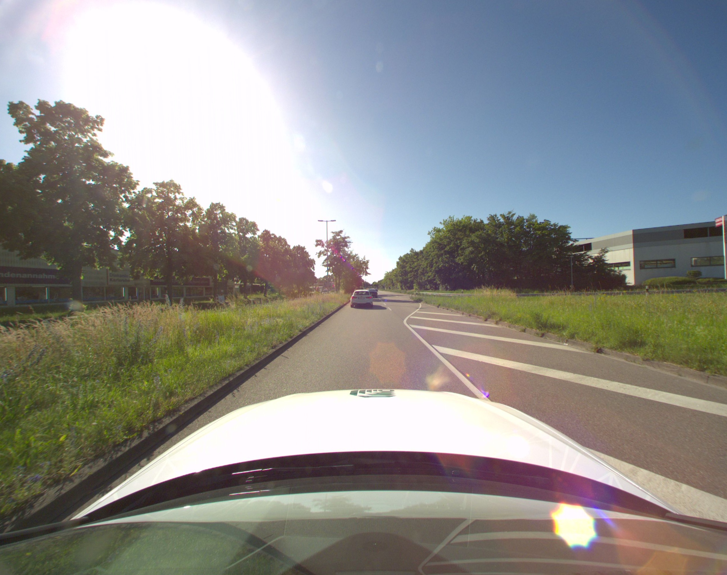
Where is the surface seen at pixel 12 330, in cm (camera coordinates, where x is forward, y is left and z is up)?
(1406, 1842, -226)

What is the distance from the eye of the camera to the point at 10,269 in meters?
24.4

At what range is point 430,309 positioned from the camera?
60.9 feet

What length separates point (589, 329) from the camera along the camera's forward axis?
713 cm

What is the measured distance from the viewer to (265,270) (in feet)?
171

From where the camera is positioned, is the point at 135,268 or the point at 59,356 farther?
the point at 135,268

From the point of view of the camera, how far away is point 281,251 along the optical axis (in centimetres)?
6327

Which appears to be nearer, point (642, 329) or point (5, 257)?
point (642, 329)

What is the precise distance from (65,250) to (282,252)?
43.7 metres

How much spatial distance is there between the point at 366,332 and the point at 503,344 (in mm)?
4231

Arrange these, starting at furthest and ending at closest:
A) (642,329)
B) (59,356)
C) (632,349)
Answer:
(642,329), (632,349), (59,356)

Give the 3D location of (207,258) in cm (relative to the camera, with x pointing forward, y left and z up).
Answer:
(3252, 1921, 322)

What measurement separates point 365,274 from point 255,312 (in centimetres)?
6093

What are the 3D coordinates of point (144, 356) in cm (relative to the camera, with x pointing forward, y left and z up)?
(450, 371, -116)

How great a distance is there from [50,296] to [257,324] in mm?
35066

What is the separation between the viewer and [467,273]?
44.9 metres

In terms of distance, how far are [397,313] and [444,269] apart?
117ft

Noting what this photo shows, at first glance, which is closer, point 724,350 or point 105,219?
point 724,350

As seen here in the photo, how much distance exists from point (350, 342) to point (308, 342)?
1.20 metres

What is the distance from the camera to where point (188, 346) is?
17.9 feet

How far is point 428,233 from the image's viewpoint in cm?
6878

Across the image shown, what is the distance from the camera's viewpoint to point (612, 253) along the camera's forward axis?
135 ft

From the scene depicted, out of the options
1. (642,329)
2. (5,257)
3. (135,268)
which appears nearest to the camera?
(642,329)
